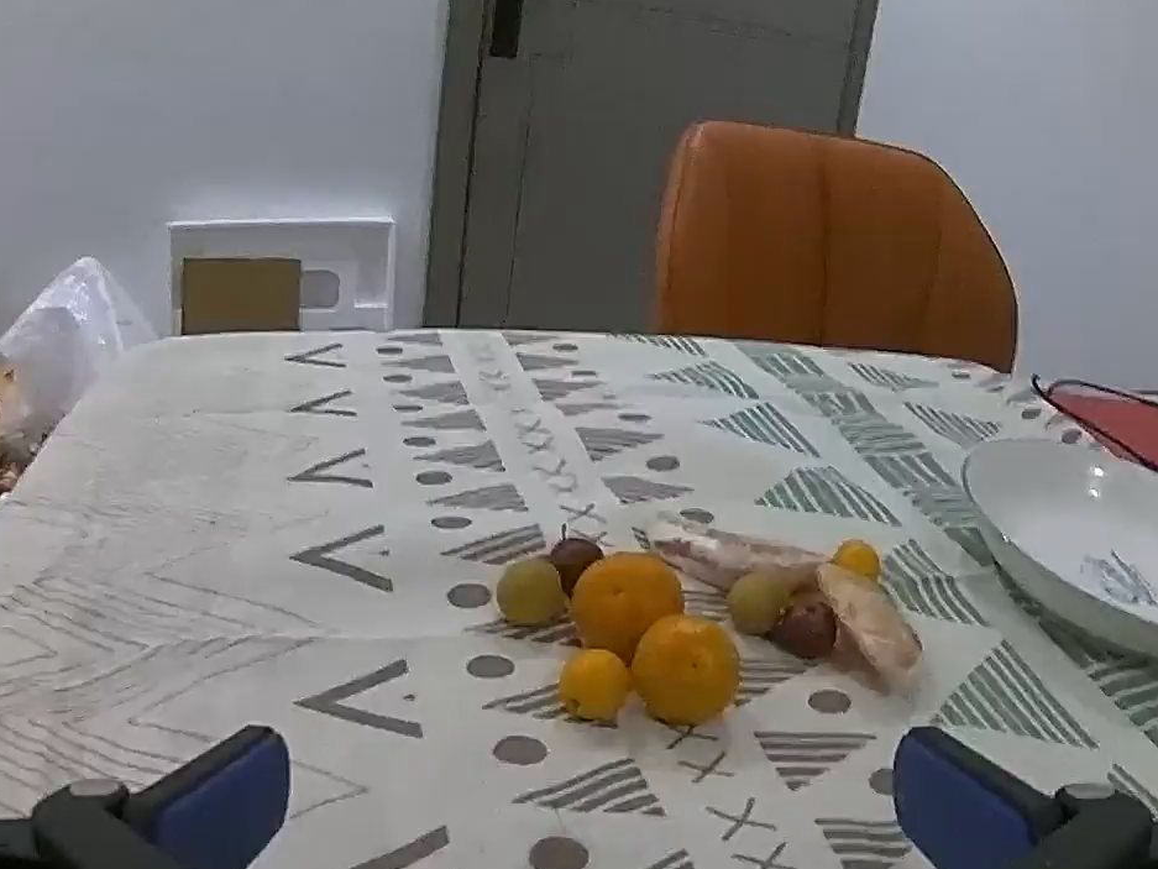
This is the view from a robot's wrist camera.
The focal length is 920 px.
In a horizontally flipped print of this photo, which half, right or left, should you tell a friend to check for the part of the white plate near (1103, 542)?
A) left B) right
A
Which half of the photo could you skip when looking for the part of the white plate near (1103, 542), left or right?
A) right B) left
B
